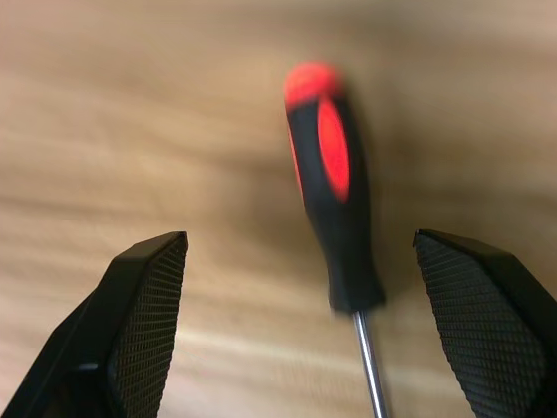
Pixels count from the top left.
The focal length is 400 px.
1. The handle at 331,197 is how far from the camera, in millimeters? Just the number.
138
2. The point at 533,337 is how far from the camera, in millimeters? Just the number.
62
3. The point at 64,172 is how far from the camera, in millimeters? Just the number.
158
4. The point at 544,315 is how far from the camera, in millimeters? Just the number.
64
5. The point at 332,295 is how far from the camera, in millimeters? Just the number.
144
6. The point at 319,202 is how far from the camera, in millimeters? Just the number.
139
